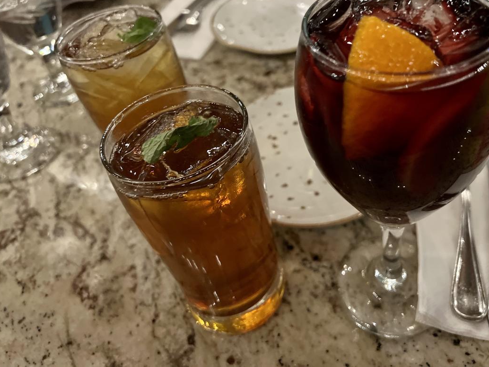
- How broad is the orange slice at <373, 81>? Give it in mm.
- 37 mm
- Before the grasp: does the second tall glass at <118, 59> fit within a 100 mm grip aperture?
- Yes
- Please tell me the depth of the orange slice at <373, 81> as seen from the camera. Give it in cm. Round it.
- 27 cm
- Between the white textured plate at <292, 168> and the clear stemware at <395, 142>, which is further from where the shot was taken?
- The white textured plate
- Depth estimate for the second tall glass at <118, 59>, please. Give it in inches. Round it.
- 16 in
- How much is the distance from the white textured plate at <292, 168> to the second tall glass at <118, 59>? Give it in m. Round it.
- 0.14 m
